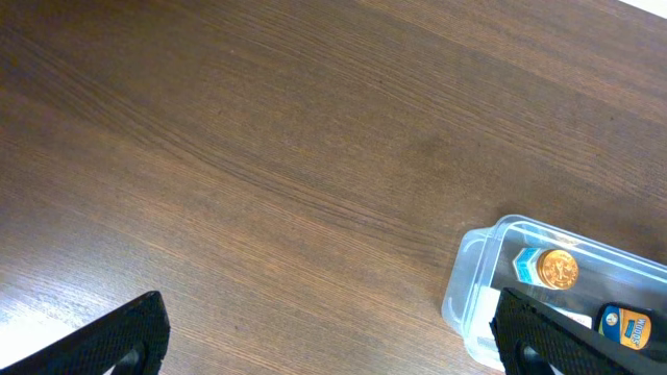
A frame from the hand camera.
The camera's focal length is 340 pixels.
> How far does the hand need to go straight ahead to be even with the dark bottle? Reply in plain English.
Depth-wise, along the approach, the dark bottle lies in front of the fingers by 18.9 centimetres.
> what correction lines the end effector up with the dark bottle? horizontal and vertical
Reply in plain English.
In its own frame, the gripper should go toward the dark bottle by 32.2 centimetres right and 22.1 centimetres down.
> How far forward along the approach axis does the gold-lidded jar sit relative to the gripper's fingertips? Reply in plain English.
The forward offset of the gold-lidded jar from the gripper's fingertips along the gripper's pointing direction is 20.1 centimetres.
> From the jaws, how far left or right is the gold-lidded jar? Reply in plain English.
The left/right gap between the gripper fingers and the gold-lidded jar measures 22.5 centimetres right.
